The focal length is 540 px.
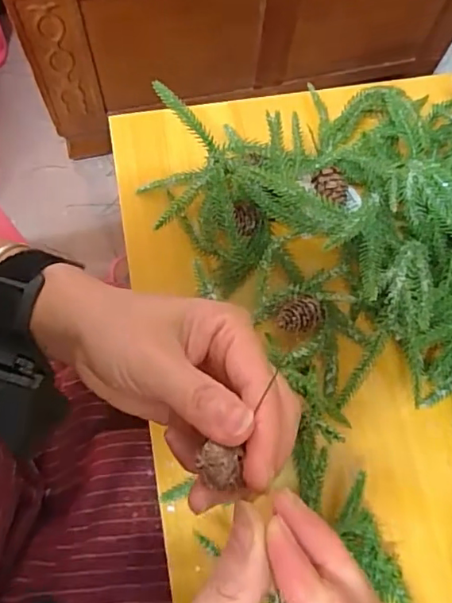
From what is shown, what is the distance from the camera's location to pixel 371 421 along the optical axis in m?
0.371

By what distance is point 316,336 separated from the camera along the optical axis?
0.357m

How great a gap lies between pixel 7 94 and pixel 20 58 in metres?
0.080

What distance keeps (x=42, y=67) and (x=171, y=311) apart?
2.180 feet

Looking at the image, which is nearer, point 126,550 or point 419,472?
point 419,472

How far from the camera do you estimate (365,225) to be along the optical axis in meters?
0.359

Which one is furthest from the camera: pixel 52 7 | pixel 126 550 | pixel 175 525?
pixel 52 7

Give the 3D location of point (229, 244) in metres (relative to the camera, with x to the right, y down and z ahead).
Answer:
(0.002, -0.041, 0.367)

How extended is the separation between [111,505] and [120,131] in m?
0.292

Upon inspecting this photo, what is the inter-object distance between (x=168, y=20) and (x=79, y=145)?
0.341 m

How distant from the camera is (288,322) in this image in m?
0.347

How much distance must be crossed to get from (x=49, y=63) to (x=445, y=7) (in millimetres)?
636

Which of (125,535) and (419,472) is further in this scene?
(125,535)

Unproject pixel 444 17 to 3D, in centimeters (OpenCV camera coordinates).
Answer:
(35.8, -47.0, 86.2)

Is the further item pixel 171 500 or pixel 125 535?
pixel 125 535

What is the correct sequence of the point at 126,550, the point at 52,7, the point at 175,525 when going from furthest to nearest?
the point at 52,7 > the point at 126,550 > the point at 175,525

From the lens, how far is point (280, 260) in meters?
0.386

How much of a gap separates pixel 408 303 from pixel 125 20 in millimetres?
587

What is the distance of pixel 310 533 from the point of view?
183mm

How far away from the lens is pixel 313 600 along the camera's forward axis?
0.539ft

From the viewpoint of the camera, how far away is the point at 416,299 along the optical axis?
12.72 inches

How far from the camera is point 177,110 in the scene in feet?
1.223

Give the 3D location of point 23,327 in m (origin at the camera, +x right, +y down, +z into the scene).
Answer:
(-0.103, 0.012, 0.268)
